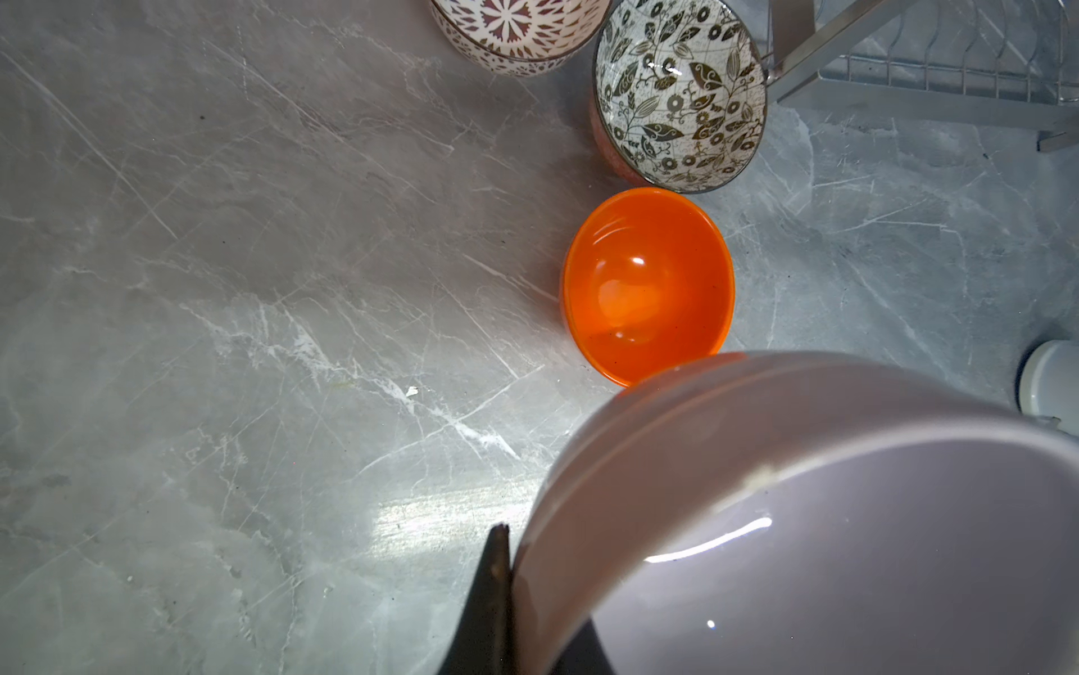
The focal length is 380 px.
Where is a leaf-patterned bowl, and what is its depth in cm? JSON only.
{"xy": [680, 102], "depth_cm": 27.1}
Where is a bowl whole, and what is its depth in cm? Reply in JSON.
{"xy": [518, 36], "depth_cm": 24.6}
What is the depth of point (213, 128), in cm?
22.0
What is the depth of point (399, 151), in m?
0.24
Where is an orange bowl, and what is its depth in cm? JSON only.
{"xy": [646, 270], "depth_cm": 25.7}
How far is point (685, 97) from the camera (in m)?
0.27
